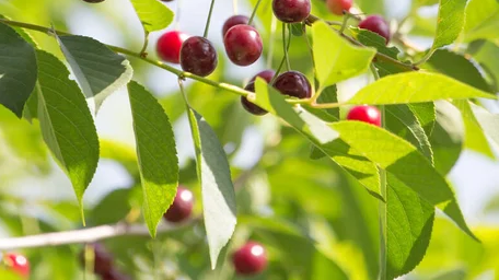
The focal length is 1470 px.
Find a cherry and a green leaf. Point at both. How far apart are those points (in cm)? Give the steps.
Cherry: pixel (252, 89), depth ≈ 66.6 cm
Green leaf: pixel (67, 123), depth ≈ 67.3 cm
Offset in the image plane ≈ 8.6 cm
Depth offset = 67.3 − 66.6 = 0.7 cm
Distance = √(offset in the image plane² + depth offset²) = √(8.6² + 0.7²) = 8.6 cm
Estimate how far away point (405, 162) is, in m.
0.594
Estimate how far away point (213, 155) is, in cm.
65.8
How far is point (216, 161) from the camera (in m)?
0.656
